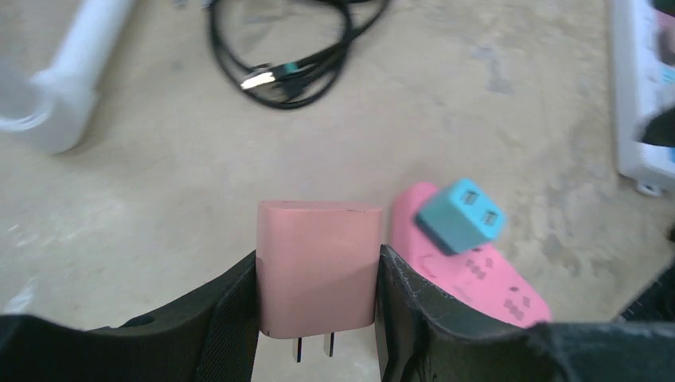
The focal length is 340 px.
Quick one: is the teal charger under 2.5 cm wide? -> Nope.
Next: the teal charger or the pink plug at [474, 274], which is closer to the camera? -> The teal charger.
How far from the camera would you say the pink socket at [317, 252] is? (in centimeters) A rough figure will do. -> About 11 cm.
